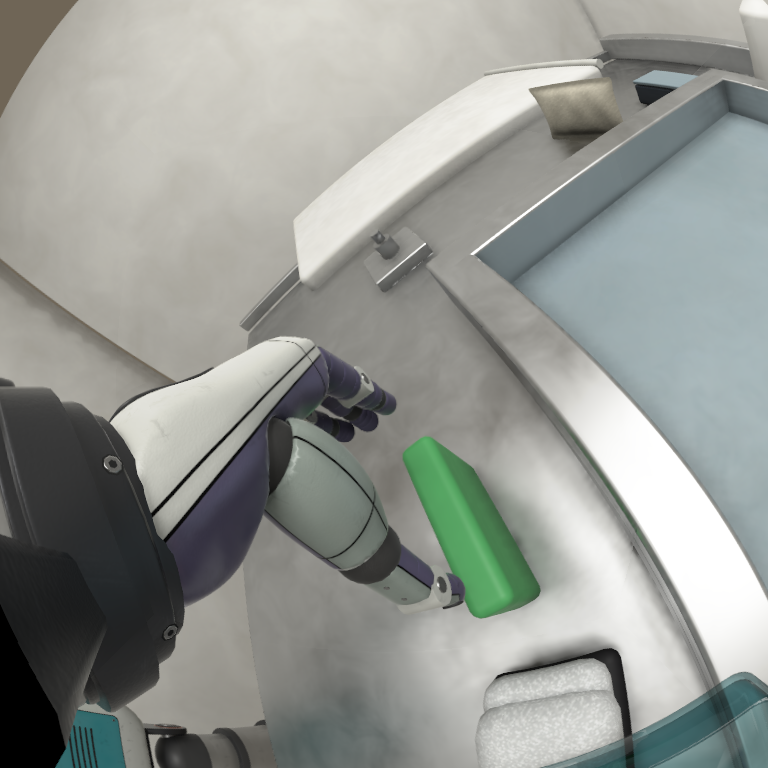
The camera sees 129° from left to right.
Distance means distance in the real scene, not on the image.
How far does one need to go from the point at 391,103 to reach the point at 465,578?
5.849ft

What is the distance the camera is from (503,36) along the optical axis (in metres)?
1.018

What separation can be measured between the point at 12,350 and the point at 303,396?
2.114m

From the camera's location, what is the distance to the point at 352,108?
47.61 inches

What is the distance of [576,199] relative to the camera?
32.4 cm

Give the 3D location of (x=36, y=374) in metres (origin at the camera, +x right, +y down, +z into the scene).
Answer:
(-1.797, -0.049, 1.104)

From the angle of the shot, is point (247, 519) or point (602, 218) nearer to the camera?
point (247, 519)

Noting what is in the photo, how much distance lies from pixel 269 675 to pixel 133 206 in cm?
185.9

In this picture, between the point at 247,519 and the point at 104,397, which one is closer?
the point at 247,519

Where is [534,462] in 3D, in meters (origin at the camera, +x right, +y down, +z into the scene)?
(0.132, 0.069, 0.274)

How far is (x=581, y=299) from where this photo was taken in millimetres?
311

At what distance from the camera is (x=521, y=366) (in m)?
0.245

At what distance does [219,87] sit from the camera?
970 millimetres

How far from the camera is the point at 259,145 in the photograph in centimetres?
121.9

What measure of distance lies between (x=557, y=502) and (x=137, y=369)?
7.679 ft

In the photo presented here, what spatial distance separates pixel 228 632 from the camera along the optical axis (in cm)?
123.1

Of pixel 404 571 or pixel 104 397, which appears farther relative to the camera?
pixel 104 397

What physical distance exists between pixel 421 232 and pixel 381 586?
613 millimetres

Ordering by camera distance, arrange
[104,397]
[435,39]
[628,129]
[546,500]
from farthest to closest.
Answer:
[104,397], [435,39], [628,129], [546,500]

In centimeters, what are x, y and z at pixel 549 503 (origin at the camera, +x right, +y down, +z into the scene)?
(13.7, 9.9, 24.7)

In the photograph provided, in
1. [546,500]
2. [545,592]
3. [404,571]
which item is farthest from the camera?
[546,500]

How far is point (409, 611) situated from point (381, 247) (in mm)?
537

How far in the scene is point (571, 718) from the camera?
9.8 cm
